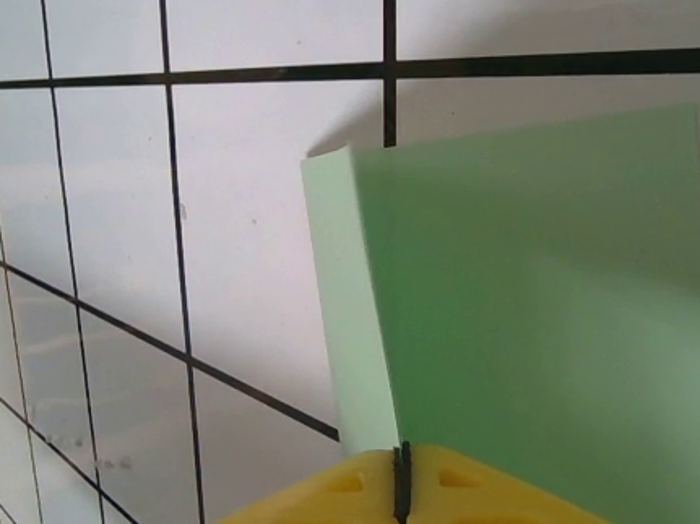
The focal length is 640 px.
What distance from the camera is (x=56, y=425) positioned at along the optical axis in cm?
36.6

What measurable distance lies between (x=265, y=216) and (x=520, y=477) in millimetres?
100

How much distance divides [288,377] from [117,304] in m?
0.11

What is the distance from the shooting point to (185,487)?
26.1 centimetres

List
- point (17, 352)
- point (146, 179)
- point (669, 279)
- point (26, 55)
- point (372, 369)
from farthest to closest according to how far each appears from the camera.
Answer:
point (17, 352) > point (26, 55) > point (146, 179) > point (372, 369) > point (669, 279)

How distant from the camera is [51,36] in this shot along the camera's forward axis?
0.28 m

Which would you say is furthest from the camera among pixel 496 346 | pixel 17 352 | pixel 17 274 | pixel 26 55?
pixel 17 352

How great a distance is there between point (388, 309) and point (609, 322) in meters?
0.06

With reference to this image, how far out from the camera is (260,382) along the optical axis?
208 mm

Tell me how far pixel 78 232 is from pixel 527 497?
0.26m

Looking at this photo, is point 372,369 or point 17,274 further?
point 17,274

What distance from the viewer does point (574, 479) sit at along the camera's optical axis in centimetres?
12.7

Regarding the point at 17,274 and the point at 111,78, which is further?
the point at 17,274

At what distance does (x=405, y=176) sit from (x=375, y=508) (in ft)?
0.29

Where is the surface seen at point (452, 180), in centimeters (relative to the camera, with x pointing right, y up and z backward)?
(2.2, 1.7, -13.6)

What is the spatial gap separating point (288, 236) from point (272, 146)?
0.084 feet

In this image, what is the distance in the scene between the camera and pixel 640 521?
11.9cm

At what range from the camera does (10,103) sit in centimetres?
32.4

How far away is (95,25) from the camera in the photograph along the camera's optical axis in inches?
9.66

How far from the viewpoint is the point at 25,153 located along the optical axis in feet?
1.06

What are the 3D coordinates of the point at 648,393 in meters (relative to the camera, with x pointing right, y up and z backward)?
(0.054, -0.024, -0.113)

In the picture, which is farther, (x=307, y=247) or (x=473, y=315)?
(x=307, y=247)

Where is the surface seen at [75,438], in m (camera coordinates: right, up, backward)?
(-0.143, -0.093, -0.346)
